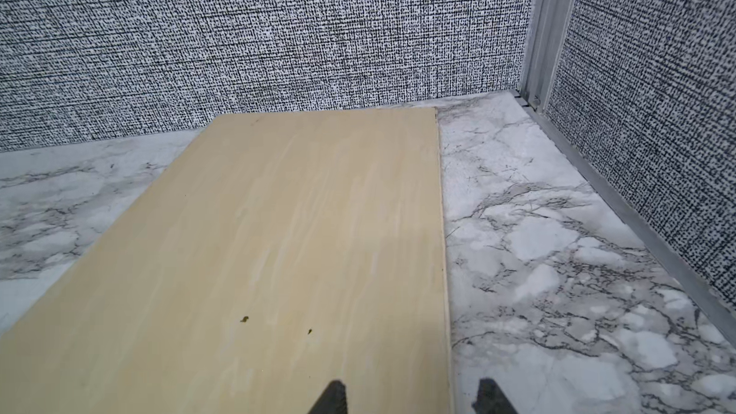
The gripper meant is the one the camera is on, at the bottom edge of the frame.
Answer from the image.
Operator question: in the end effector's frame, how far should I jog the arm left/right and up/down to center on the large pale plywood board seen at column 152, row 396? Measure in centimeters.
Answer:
left 14.9 centimeters, down 7.1 centimeters
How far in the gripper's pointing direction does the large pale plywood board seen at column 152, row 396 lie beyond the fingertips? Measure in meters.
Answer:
0.051 meters
